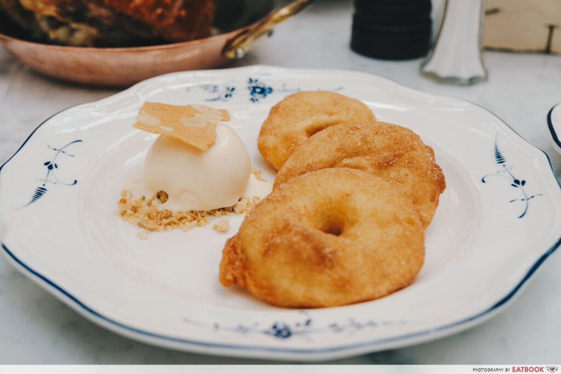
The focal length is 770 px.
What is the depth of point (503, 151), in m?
0.39
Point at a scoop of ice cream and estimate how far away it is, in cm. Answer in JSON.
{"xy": [199, 171], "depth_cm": 37.6}
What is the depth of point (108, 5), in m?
0.45
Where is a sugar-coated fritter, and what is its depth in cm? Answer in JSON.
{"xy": [326, 241], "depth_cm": 30.9}
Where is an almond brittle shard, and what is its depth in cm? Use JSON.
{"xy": [182, 122], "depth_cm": 37.8}
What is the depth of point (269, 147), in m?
0.40
